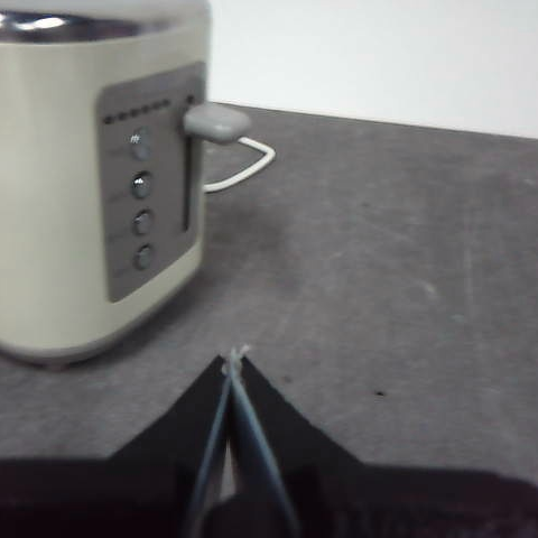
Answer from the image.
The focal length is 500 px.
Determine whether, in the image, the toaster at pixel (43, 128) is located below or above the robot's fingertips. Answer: above
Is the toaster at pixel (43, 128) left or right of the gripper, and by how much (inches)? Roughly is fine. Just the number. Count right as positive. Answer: -3
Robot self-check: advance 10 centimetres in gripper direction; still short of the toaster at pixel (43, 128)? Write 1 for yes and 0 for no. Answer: 0
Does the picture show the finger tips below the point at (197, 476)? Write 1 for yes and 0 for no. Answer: 0
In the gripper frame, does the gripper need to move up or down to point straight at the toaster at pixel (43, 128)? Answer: up
